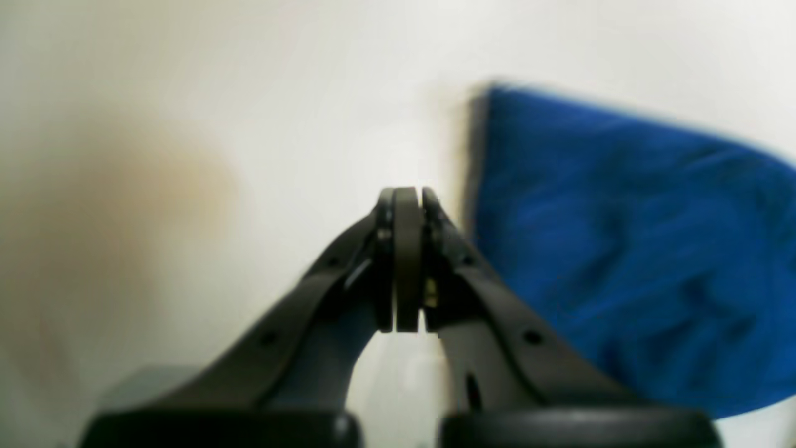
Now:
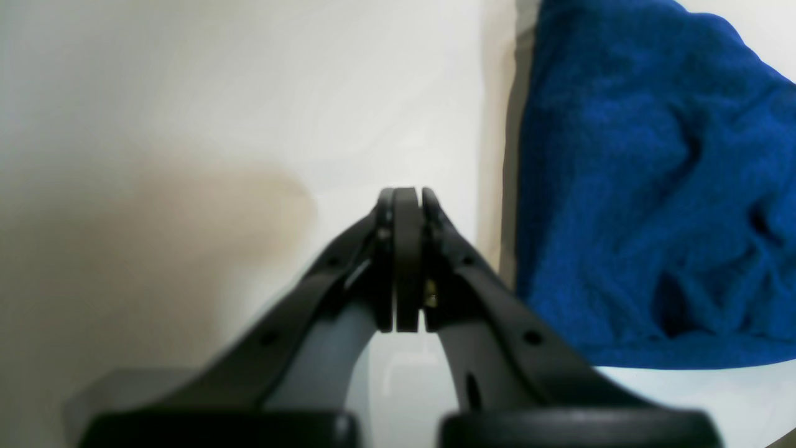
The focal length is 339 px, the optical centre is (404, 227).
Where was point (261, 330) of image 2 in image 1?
on the gripper
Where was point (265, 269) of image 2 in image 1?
hidden
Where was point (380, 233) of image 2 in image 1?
on the gripper
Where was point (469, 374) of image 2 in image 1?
on the gripper
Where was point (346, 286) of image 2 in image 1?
on the gripper
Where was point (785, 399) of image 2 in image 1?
out of view
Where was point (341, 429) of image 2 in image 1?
on the gripper
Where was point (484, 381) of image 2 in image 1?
on the gripper
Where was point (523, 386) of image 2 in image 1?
on the gripper
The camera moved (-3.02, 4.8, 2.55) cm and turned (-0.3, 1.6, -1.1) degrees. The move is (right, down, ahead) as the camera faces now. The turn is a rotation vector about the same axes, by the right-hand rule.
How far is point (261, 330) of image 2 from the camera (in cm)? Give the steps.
Same point in image 1: it moves with the camera, so can't triangulate
Estimated depth ≈ 6.4 cm
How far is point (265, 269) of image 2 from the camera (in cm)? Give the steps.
Same point in image 1: hidden, so can't triangulate
Estimated depth ≈ 14.3 cm
